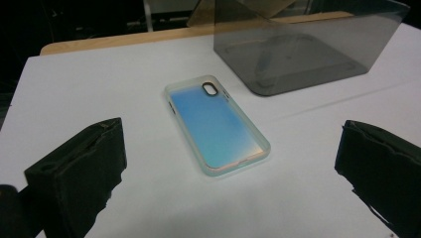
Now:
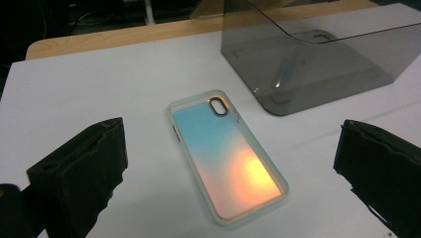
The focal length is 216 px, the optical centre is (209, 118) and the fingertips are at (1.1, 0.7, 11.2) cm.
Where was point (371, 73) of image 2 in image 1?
[348, 65]
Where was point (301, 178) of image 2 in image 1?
[282, 141]
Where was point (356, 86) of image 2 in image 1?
[334, 72]
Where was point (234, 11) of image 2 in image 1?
[225, 20]
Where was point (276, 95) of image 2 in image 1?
[262, 81]
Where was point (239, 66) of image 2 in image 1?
[230, 60]
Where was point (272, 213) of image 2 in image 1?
[256, 168]
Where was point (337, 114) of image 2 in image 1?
[317, 95]
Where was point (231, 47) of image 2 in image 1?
[223, 45]
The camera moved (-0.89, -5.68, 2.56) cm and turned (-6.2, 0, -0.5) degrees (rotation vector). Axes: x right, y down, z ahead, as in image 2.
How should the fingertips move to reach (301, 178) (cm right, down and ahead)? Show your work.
In image 1: (282, 141)
Lens distortion: small
Corrected for the turn = (282, 141) rotated by (6.2, 0, 0.5) degrees = (281, 118)
Shift in y = 118 - 178 = -60 px
Pixels from centre = 118 - 118 = 0 px
Depth = (focal length × move down - pixels from centre × move ahead) / shift = (216 × (-5.68) - 0 × 2.56) / (-60) = (-1226.88 - 0) / (-60) = -1226.88 / (-60) = 20.4 cm
Right of the camera = (x - centre x) × depth / focal length = (301 - 209) × 20.4 / 216 = 8.7 cm
Down from the camera = (y - centre y) × depth / focal length = (178 - 118) × 20.4 / 216 = 5.7 cm
From the fingertips = (right, down, depth) - fingertips = (8.7, 5.7, 20.4) - (1.1, 0.7, 11.2) = (7.6, 5.0, 9.2) cm
Between the fingers? no
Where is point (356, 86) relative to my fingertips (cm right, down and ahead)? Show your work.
In image 1: (334, 72)
Lens distortion: small
Corrected for the turn = (334, 72) rotated by (6.2, 0, 0.5) degrees = (338, 48)
Shift in y = 48 - 86 = -38 px
Pixels from centre = 48 - 118 = -70 px
Depth = (focal length × move down - pixels from centre × move ahead) / shift = (216 × (-5.68) - (-70) × 2.56) / (-38) = (-1226.88 - (-179.2)) / (-38) = -1047.68 / (-38) = 27.6 cm
Right of the camera ≈ 19.1 cm
Down from the camera ≈ -4.1 cm
From the fingertips = (right, down, depth) - fingertips = (19.1, -4.1, 27.6) - (1.1, 0.7, 11.2) = (18.0, -4.8, 16.4) cm
Between the fingers? no
